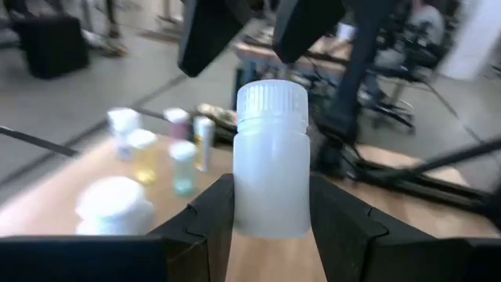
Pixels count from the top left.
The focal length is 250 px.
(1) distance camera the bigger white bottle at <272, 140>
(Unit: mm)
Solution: 97mm.
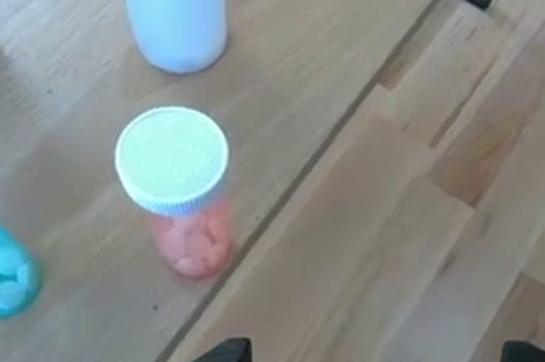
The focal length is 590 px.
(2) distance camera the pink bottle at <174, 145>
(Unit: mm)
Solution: 140mm.
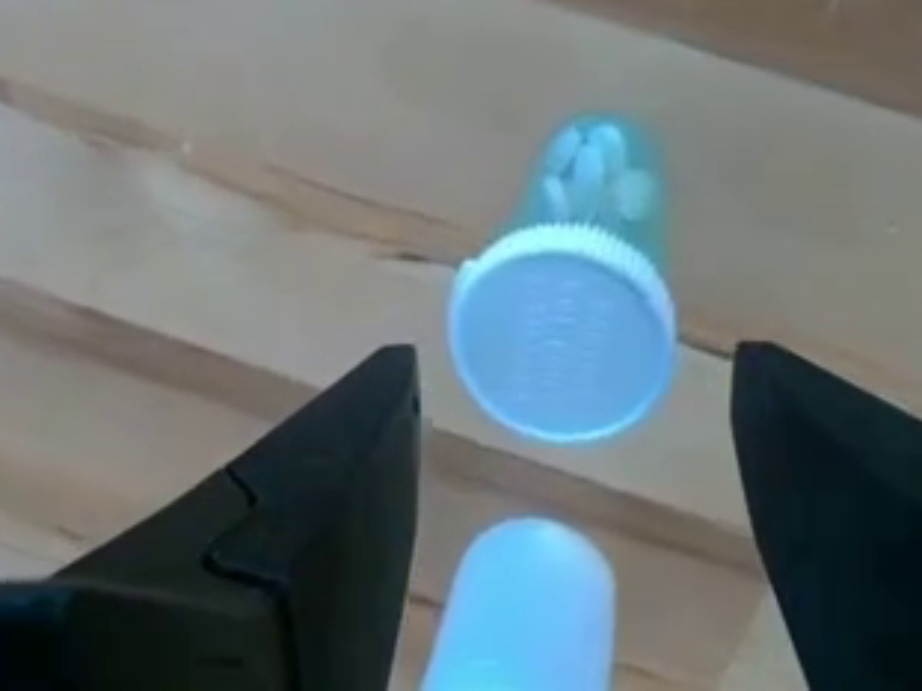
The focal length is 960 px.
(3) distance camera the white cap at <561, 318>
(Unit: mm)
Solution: 106mm.
